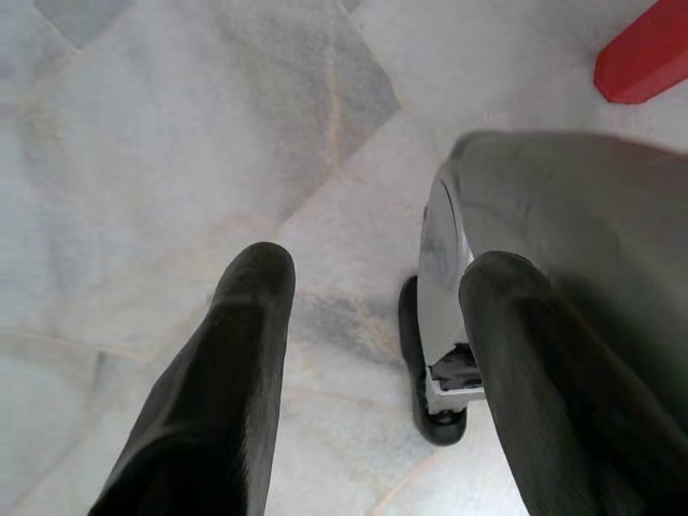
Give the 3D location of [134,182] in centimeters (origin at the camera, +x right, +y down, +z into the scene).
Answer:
(-26.7, -9.8, 55.5)

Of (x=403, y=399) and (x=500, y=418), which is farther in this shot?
(x=403, y=399)

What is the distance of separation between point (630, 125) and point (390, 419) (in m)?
0.472

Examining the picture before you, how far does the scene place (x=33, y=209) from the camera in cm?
55.6

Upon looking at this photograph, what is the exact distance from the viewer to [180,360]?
65 millimetres

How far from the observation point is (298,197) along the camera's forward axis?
0.550m

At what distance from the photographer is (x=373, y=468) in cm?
54.3

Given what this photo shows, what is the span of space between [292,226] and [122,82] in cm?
28.5

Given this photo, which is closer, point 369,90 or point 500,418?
point 500,418

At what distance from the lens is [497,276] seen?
3.40 inches

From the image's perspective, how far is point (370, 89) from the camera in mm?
550

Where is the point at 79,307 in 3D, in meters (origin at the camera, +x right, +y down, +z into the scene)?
(-0.338, 0.061, 0.555)

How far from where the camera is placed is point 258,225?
0.551 m

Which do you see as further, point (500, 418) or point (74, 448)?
point (74, 448)

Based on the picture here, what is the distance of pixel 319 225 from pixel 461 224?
0.373m

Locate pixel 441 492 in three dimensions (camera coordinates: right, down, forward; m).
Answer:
(0.117, 0.288, 0.542)

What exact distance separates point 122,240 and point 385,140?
0.354 meters

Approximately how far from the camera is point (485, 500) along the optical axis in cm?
54.2

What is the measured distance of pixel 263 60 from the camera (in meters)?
0.553

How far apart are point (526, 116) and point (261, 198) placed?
0.345 meters

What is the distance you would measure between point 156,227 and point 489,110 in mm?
443
